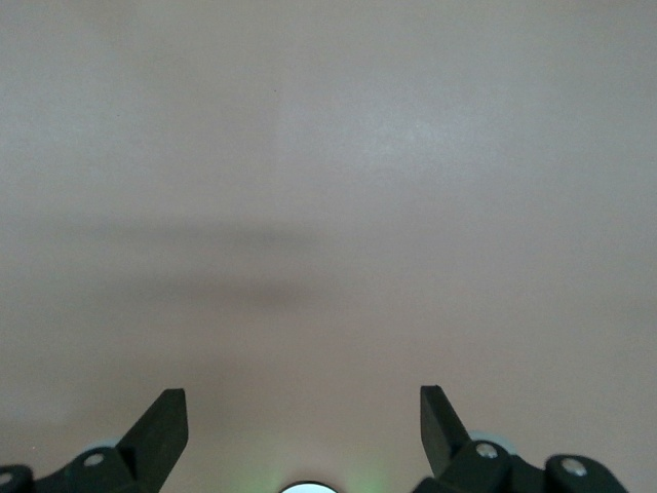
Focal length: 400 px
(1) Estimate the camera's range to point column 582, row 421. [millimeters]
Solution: Around 674 millimeters.
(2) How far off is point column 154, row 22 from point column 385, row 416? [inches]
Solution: I'd say 28.3 inches.
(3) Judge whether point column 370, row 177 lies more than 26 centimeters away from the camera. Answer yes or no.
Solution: Yes.
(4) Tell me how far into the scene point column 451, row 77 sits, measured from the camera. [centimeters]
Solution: Point column 451, row 77 sits about 57.8 centimeters away.
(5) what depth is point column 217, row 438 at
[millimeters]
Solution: 695 millimeters from the camera.
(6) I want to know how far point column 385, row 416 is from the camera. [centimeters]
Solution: 67.9 centimeters or so.
